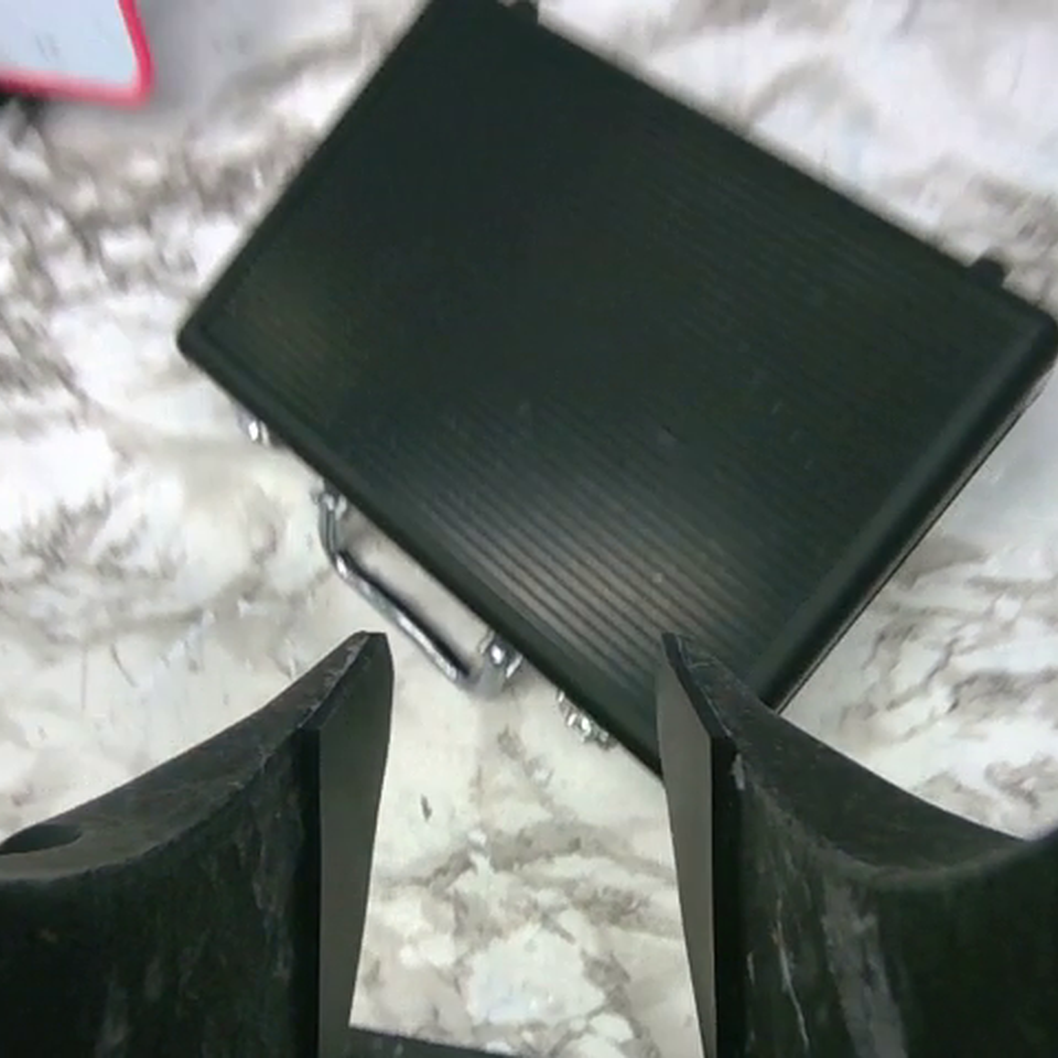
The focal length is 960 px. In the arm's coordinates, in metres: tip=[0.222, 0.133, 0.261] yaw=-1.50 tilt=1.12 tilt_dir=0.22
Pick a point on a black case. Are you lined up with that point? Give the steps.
Black case: pixel (635, 375)
Where the gripper would land if it went straight down: (737, 715)
Error right in the picture ≈ -0.023 m
Error up in the picture ≈ 0.119 m
Picture right, in the arm's axes = (cos(yaw), sin(yaw)) = (cos(-1.50), sin(-1.50)) = (0.071, -0.997)
Picture up, in the arm's axes = (-sin(yaw), cos(yaw)) = (0.997, 0.071)
Move = error right × picture right + error up × picture up = -0.023 × (0.071, -0.997) + 0.119 × (0.997, 0.071) = (0.117, 0.031) m
Goal = tip + move = (0.222, 0.133) + (0.117, 0.031) = (0.339, 0.164) m
Distance to move = √(0.117² + 0.031²) = 0.121 m
Lined up (within 0.02 m)? 0.121 ≥ 0.02, so no
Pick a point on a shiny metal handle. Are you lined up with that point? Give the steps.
Shiny metal handle: pixel (481, 673)
Where the gripper would land if it went straight down: (737, 715)
Error right in the picture ≈ -0.106 m
Error up in the picture ≈ 0.019 m
Picture right, in the arm's axes = (cos(yaw), sin(yaw)) = (cos(-1.50), sin(-1.50)) = (0.071, -0.997)
Picture up, in the arm's axes = (-sin(yaw), cos(yaw)) = (0.997, 0.071)
Move = error right × picture right + error up × picture up = -0.106 × (0.071, -0.997) + 0.019 × (0.997, 0.071) = (0.011, 0.107) m
Goal = tip + move = (0.222, 0.133) + (0.011, 0.107) = (0.233, 0.240) m
Distance to move = √(0.011² + 0.107²) = 0.108 m
Lined up (within 0.02 m)? 0.108 ≥ 0.02, so no
